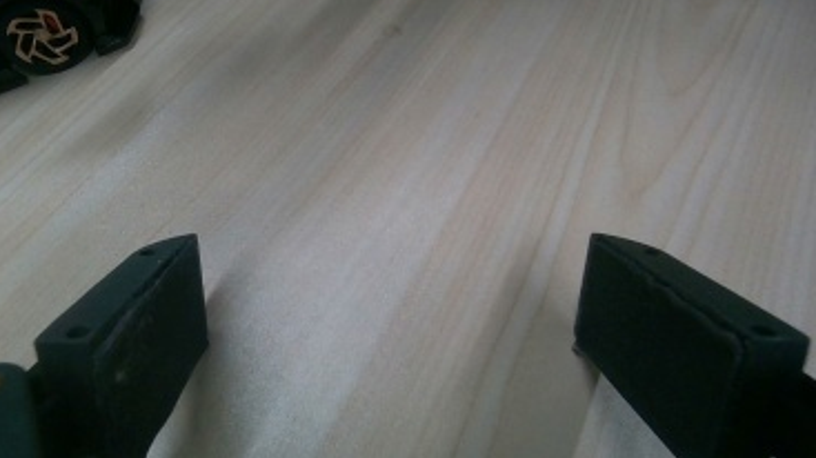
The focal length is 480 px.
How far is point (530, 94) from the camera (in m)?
0.134
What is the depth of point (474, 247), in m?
0.110
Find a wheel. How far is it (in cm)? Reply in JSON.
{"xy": [41, 34], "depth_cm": 12.7}
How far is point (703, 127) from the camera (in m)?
0.128
